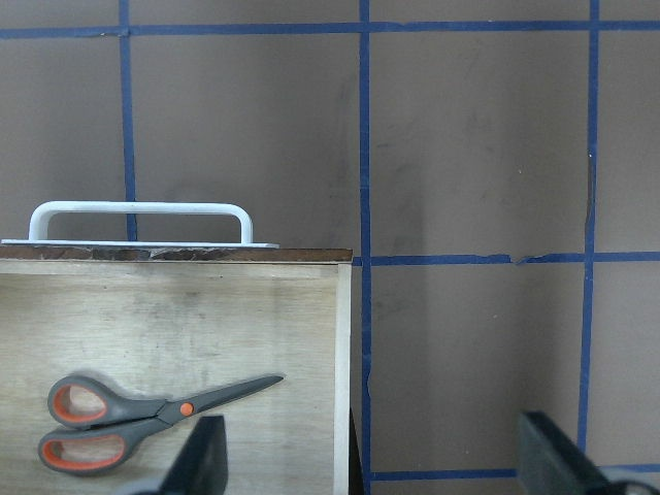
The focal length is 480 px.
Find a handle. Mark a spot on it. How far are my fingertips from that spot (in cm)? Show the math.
Where the fingertips would meet: at (368, 423), depth ≈ 16.0 cm
Handle: at (80, 402), depth ≈ 39.0 cm
Ahead = object depth - fingertip depth = 39.0 - 16.0 = 23.0 cm
Right of the fingertips ≈ -22.0 cm
Down from the fingertips ≈ 7.0 cm
Straight-line distance = √(ahead² + right² + down²) = √(23.0² + (-22.0)² + 7.0²) = 32.6 cm
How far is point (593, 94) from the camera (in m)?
0.499
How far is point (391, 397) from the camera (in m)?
0.521
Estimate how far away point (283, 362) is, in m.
0.397
